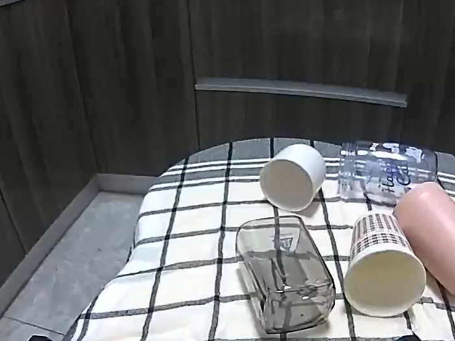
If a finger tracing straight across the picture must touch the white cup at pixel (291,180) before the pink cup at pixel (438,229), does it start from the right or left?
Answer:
Left.
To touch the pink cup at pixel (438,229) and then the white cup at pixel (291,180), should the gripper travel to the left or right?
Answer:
Left.
